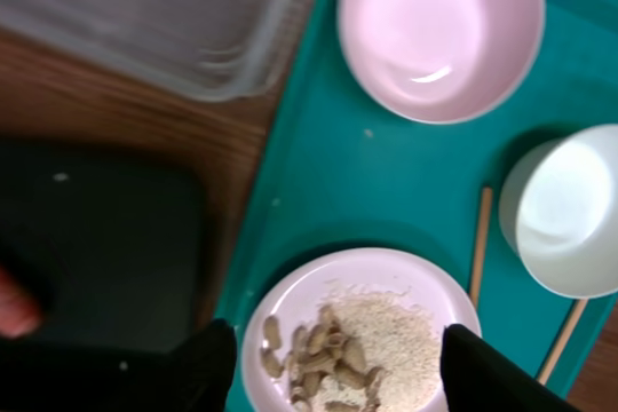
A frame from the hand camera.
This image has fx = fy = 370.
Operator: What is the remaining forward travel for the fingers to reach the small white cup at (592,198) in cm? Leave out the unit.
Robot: 19.3
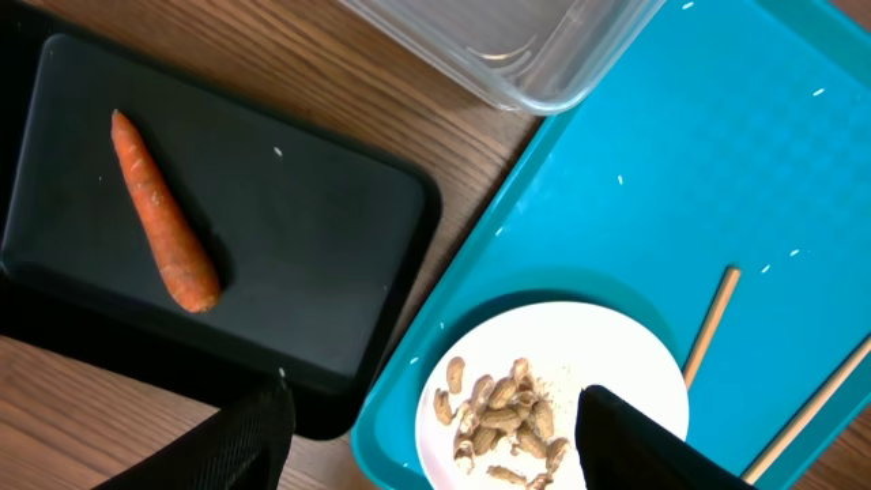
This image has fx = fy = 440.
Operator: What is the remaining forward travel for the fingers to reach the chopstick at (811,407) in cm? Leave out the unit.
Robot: 16.5
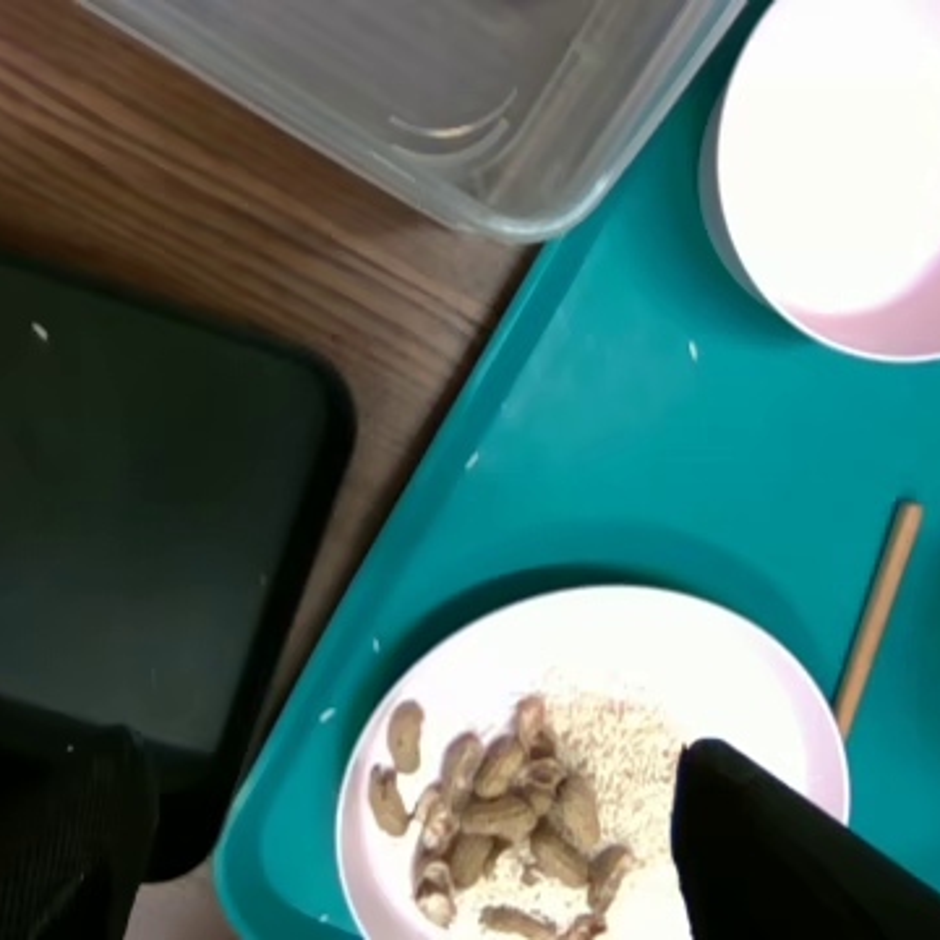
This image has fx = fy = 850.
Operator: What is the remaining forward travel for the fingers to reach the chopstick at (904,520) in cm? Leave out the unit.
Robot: 19.4
